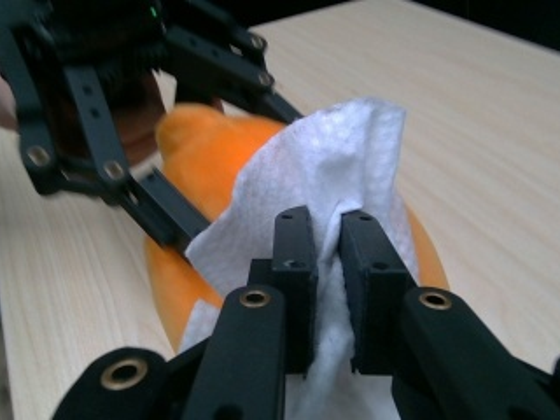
What's the camera's distance to the surface at x=300, y=338? Tell me briefly.

76 millimetres.

How much farther into the scene does the surface at x=538, y=193 lie than the surface at x=349, y=235? Tell me briefly.

Roughly 194 millimetres farther from the camera.

Distance of the surface at x=133, y=109 from the lens? Tell me briefly.

The surface at x=133, y=109 sits about 184 millimetres away.

How far back from the lens is the surface at x=308, y=97? Tell me briefly.

I'd estimate 394 millimetres.

Please report the distance between the lens and the surface at x=415, y=158. Tell me briefly.

Close to 316 millimetres.

